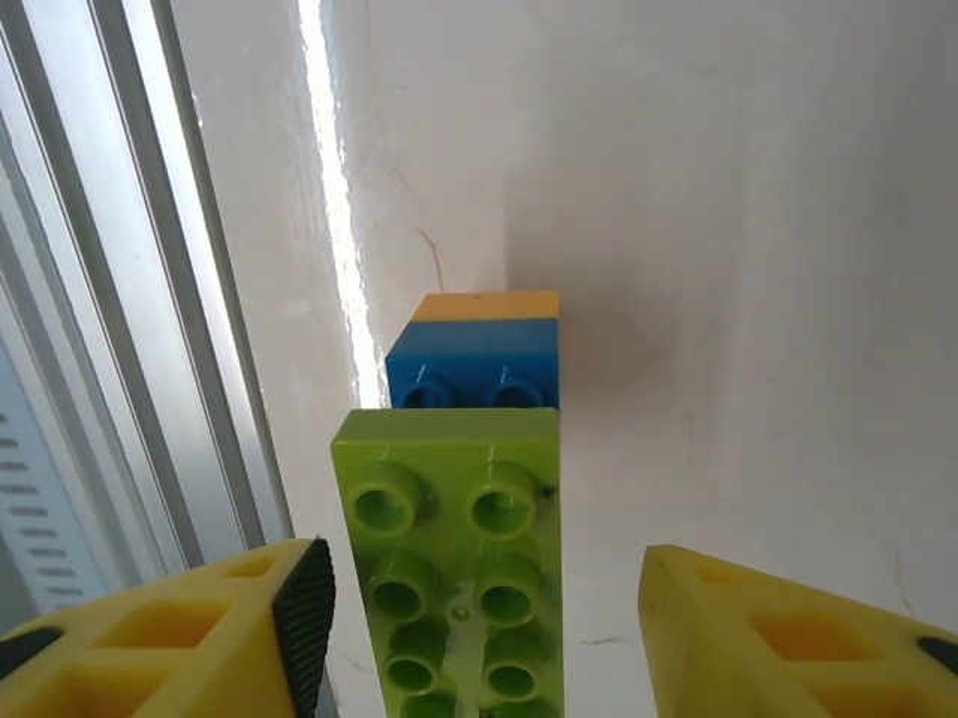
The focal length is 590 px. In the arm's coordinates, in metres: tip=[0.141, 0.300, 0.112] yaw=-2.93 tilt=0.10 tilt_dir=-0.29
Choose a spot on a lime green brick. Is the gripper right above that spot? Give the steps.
Lime green brick: pixel (457, 597)
Where the gripper would land: (484, 569)
Error right in the image ≈ -0.003 m
Error up in the image ≈ -0.001 m
Image right, in the arm's axes = (cos(yaw), sin(yaw)) = (cos(-2.93), sin(-2.93)) = (-0.978, -0.210)
Image up, in the arm's axes = (-sin(yaw), cos(yaw)) = (0.210, -0.978)
Move = error right · image right + error up · image up = -0.003 · (-0.978, -0.210) + (-0.001) · (0.210, -0.978) = (0.003, 0.002) m
Goal = tip + move = (0.141, 0.300) + (0.003, 0.002) = (0.144, 0.302) m
Distance to move = √(0.003² + 0.002²) = 0.004 m
Lined up (within 0.02 m)? 0.004 < 0.02, so yes
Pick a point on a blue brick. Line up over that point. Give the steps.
Blue brick: pixel (476, 367)
Where the gripper would land: (484, 569)
Error right in the image ≈ -0.004 m
Error up in the image ≈ 0.025 m
Image right, in the arm's axes = (cos(yaw), sin(yaw)) = (cos(-2.93), sin(-2.93)) = (-0.978, -0.210)
Image up, in the arm's axes = (-sin(yaw), cos(yaw)) = (0.210, -0.978)
Move = error right · image right + error up · image up = -0.004 · (-0.978, -0.210) + 0.025 · (0.210, -0.978) = (0.009, -0.024) m
Goal = tip + move = (0.141, 0.300) + (0.009, -0.024) = (0.150, 0.276) m
Distance to move = √(0.009² + (-0.024)²) = 0.026 m
Lined up already (within 0.02 m)? 0.026 ≥ 0.02, so no
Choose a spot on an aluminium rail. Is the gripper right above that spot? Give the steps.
Aluminium rail: pixel (135, 299)
Where the gripper would land: (484, 569)
Error right in the image ≈ -0.127 m
Error up in the image ≈ 0.007 m
Image right, in the arm's axes = (cos(yaw), sin(yaw)) = (cos(-2.93), sin(-2.93)) = (-0.978, -0.210)
Image up, in the arm's axes = (-sin(yaw), cos(yaw)) = (0.210, -0.978)
Move = error right · image right + error up · image up = -0.127 · (-0.978, -0.210) + 0.007 · (0.210, -0.978) = (0.126, 0.020) m
Goal = tip + move = (0.141, 0.300) + (0.126, 0.020) = (0.267, 0.320) m
Distance to move = √(0.126² + 0.020²) = 0.128 m
Lined up (within 0.02 m)? 0.128 ≥ 0.02, so no
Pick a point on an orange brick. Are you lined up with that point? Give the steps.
Orange brick: pixel (487, 305)
Where the gripper would land: (484, 569)
Error right in the image ≈ -0.003 m
Error up in the image ≈ 0.027 m
Image right, in the arm's axes = (cos(yaw), sin(yaw)) = (cos(-2.93), sin(-2.93)) = (-0.978, -0.210)
Image up, in the arm's axes = (-sin(yaw), cos(yaw)) = (0.210, -0.978)
Move = error right · image right + error up · image up = -0.003 · (-0.978, -0.210) + 0.027 · (0.210, -0.978) = (0.009, -0.026) m
Goal = tip + move = (0.141, 0.300) + (0.009, -0.026) = (0.150, 0.274) m
Distance to move = √(0.009² + (-0.026)²) = 0.028 m
Lined up (within 0.02 m)? 0.028 ≥ 0.02, so no
